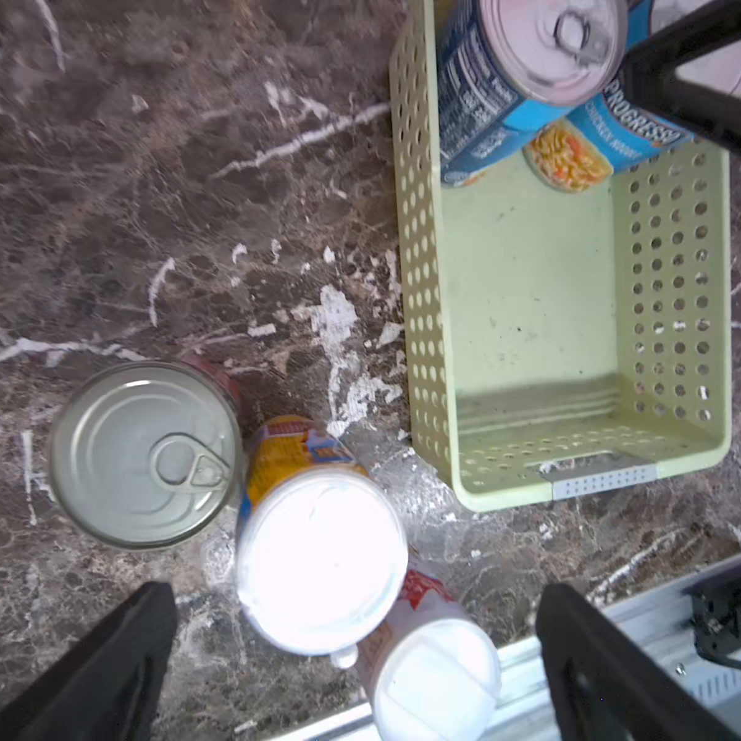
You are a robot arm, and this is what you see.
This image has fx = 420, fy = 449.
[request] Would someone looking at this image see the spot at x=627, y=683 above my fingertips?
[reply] No
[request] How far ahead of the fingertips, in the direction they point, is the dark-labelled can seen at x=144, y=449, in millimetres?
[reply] 78 millimetres
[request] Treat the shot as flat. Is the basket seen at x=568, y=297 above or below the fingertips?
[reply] Above
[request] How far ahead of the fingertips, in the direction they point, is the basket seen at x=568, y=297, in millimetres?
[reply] 265 millimetres
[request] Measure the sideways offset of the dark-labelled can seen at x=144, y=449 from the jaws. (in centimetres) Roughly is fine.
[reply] Left by 9 centimetres
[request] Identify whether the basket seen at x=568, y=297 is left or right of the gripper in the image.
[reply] Right
